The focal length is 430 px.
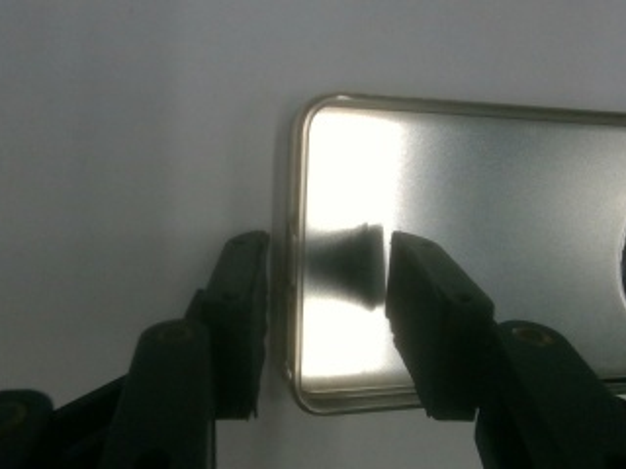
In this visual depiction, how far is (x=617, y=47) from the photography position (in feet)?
0.419

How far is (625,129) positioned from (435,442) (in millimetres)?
111

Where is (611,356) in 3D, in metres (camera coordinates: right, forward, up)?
(0.097, 0.143, -0.040)

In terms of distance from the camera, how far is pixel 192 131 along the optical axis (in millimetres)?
102

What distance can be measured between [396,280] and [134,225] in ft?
0.208

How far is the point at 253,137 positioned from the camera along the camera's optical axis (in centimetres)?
10.6

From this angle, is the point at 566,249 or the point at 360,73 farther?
the point at 566,249

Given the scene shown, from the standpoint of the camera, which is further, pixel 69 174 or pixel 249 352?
pixel 69 174

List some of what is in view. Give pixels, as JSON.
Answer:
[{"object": "clear phone case", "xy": [501, 235]}]

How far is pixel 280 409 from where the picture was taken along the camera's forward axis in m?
0.118

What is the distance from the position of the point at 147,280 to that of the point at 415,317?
0.065 m

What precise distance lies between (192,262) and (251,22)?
0.061 meters

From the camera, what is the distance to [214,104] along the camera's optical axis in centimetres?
10.2

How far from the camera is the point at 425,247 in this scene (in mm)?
89

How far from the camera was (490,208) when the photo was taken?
12.5 cm

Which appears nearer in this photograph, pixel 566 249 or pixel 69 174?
pixel 69 174

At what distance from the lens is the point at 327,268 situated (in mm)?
115

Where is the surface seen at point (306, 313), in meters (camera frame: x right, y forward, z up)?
(-0.002, 0.115, -0.021)
